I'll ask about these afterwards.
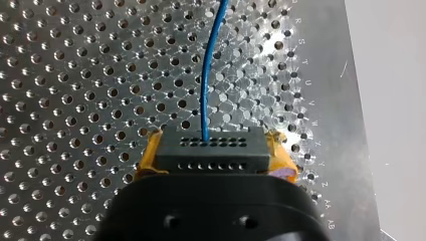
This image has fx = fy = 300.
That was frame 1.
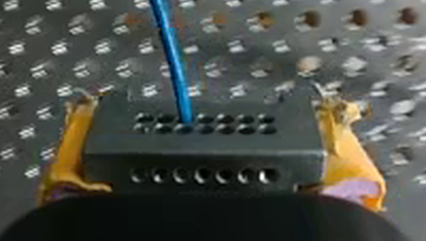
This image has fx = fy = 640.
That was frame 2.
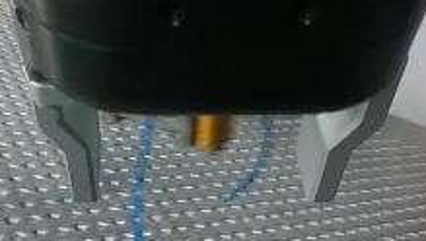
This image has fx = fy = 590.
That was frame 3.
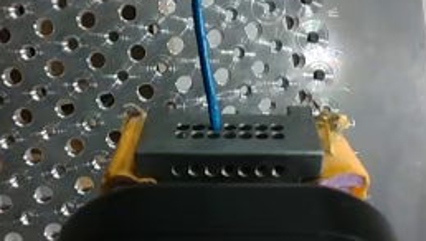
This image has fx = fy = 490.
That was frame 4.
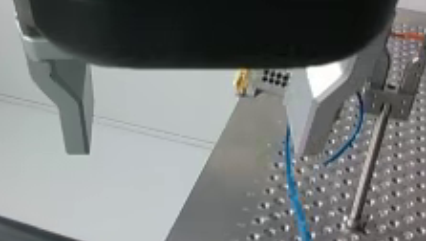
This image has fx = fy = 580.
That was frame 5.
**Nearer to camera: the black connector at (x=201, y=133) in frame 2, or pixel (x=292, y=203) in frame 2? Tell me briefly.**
pixel (x=292, y=203) in frame 2

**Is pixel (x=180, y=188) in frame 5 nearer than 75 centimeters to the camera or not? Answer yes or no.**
No.

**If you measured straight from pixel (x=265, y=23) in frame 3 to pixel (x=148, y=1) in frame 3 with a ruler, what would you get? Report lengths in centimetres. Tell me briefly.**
I get 1.7 centimeters.

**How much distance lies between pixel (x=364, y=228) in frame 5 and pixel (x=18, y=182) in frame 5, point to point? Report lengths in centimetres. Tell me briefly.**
Best guess: 122.3 centimeters.

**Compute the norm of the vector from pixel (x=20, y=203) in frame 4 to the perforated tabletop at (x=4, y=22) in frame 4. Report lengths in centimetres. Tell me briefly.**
8.9 centimeters or so.

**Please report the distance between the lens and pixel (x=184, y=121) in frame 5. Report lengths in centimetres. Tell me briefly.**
That's 170.2 centimeters.

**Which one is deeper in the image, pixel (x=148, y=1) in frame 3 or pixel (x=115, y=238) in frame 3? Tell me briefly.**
Pixel (x=115, y=238) in frame 3 is deeper.

